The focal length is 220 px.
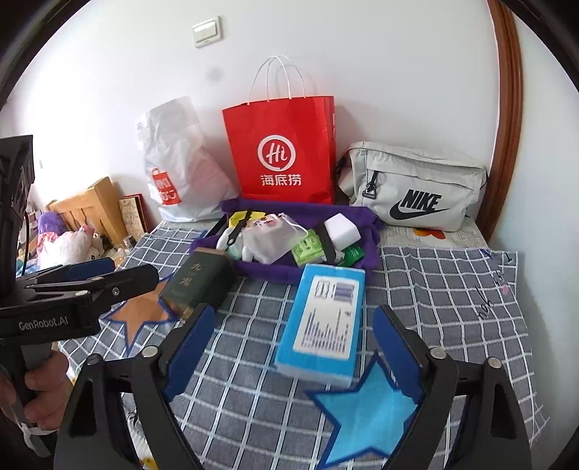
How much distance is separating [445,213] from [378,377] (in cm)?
38.0

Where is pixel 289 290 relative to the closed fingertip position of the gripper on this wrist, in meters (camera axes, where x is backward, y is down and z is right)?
(-0.240, 0.038, -0.009)

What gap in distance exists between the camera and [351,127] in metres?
0.493

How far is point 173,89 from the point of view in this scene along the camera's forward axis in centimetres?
47.7

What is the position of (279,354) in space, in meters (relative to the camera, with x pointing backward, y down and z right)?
(-0.231, 0.122, -0.017)

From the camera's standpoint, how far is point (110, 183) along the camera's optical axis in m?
0.720

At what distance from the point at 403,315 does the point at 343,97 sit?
1.622 ft

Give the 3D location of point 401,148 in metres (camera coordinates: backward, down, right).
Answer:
(-0.408, -0.211, 0.231)

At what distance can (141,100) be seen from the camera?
0.503m

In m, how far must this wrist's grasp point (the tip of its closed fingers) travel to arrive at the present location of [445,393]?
0.095

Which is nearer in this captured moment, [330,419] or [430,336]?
[330,419]

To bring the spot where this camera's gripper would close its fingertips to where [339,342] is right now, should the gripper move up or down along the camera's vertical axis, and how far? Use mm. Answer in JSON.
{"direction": "down", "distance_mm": 73}

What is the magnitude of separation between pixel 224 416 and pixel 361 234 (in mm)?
387

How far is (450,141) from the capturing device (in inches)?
17.24

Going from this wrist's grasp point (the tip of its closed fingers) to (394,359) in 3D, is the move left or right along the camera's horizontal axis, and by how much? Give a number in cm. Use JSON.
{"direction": "right", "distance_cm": 4.4}

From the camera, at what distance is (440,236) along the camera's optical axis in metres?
0.435

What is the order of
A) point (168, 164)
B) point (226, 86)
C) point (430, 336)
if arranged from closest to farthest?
point (430, 336) → point (168, 164) → point (226, 86)

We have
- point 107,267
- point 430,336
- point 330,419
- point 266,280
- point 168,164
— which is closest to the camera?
point 107,267

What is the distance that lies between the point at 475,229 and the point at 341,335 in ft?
1.636

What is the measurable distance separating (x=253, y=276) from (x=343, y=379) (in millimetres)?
238

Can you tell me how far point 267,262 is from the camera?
0.385m

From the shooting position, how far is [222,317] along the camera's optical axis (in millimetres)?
337

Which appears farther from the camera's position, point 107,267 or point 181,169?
point 181,169

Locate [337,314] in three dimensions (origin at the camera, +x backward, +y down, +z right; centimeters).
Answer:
(-26.2, 8.4, 5.2)

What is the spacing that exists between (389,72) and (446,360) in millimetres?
580

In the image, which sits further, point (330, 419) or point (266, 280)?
point (266, 280)

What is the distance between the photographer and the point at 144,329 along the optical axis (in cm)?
31.6
